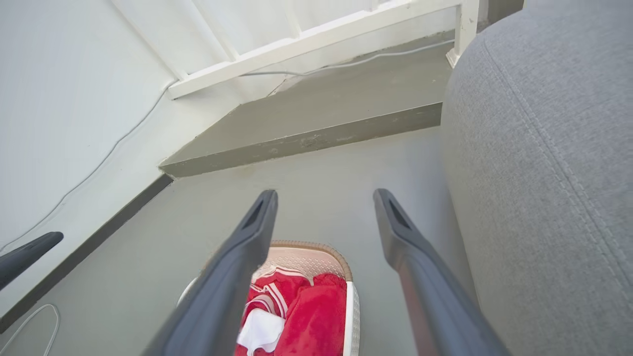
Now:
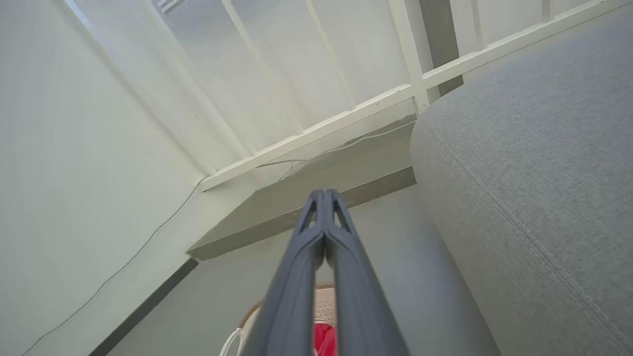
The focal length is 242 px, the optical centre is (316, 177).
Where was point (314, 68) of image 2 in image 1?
out of view
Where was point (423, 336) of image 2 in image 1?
[402, 305]
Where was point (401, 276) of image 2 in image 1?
hidden
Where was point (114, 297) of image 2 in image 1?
[81, 208]
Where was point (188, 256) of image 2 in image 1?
[160, 171]
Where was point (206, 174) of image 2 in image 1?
[176, 77]
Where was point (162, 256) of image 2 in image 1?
[131, 169]
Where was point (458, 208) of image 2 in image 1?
[513, 209]
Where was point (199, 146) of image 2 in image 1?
[164, 38]
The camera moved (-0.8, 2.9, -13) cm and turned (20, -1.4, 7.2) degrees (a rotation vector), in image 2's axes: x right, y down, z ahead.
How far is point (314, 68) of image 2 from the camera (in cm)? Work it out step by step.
Match in image 1: out of view, so can't triangulate
Estimated depth ≈ 92.5 cm
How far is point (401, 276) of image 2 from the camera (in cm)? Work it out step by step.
Match in image 1: hidden, so can't triangulate
Estimated depth ≈ 54.7 cm
